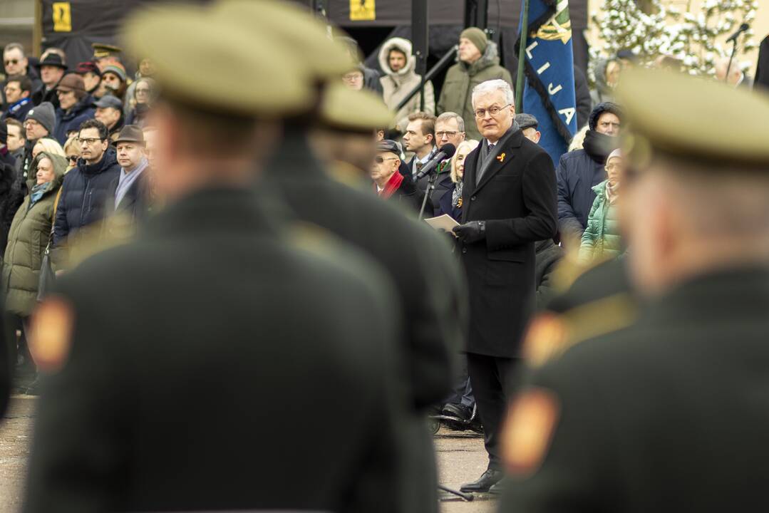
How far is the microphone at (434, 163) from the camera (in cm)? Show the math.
Edges: (415, 176), (455, 147)
True size parallel to the image plane ≈ 32.1 cm
Size in the image = √((455 − 415)² + (176 − 147)²) = 49 px
Focal length ≈ 2930 px
Depth = focal length × true size ÷ size in the image = 2930 × 32.1 ÷ 49 = 1919.4 cm
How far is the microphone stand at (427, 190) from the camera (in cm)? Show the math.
Edges: (433, 168), (428, 216)
True size parallel to the image plane ≈ 30.0 cm
Size in the image = √((433 − 428)² + (216 − 168)²) = 48 px
Depth = focal length × true size ÷ size in the image = 2930 × 30.0 ÷ 48 = 1831.2 cm
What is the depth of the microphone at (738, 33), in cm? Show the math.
Edges: (747, 22), (728, 42)
True size parallel to the image plane ≈ 17.4 cm
Size in the image = √((747 − 728)² + (42 − 22)²) = 28 px
Depth = focal length × true size ÷ size in the image = 2930 × 17.4 ÷ 28 = 1820.8 cm
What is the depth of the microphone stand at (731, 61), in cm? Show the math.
Edges: (732, 35), (728, 82)
True size parallel to the image plane ≈ 27.7 cm
Size in the image = √((732 − 728)² + (82 − 35)²) = 47 px
Depth = focal length × true size ÷ size in the image = 2930 × 27.7 ÷ 47 = 1726.8 cm
